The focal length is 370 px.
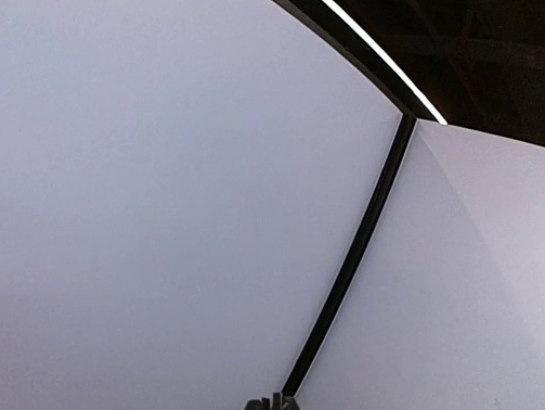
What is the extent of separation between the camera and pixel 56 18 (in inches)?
16.53

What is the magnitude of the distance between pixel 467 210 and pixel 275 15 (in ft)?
1.96

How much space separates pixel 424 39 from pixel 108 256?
2.91 metres

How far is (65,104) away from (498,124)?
383.8 centimetres

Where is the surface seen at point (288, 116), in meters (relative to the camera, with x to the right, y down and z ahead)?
(0.032, -0.175, 0.725)

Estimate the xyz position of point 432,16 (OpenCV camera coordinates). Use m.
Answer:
(1.219, -1.430, 2.402)

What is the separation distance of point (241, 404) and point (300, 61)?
851 mm

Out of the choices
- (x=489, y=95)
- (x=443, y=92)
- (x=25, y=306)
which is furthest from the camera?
(x=443, y=92)

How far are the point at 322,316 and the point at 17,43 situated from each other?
927mm

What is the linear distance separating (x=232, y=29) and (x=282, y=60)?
0.12m

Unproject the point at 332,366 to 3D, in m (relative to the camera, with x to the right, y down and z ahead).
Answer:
(0.165, 0.438, 0.942)

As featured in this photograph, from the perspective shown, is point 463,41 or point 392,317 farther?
point 463,41

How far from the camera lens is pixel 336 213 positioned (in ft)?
2.96

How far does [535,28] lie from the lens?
6.564 ft

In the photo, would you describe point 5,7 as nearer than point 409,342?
Yes

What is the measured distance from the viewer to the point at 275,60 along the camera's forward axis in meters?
0.67

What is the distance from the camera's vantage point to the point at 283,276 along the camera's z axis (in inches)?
33.43

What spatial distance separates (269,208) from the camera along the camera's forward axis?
76.5 centimetres

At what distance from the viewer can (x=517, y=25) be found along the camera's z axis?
2.09m

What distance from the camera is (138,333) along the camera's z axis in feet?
2.13

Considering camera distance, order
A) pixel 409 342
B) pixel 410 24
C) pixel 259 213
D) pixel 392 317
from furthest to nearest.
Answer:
1. pixel 410 24
2. pixel 392 317
3. pixel 409 342
4. pixel 259 213

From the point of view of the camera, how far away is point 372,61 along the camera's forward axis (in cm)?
313.3
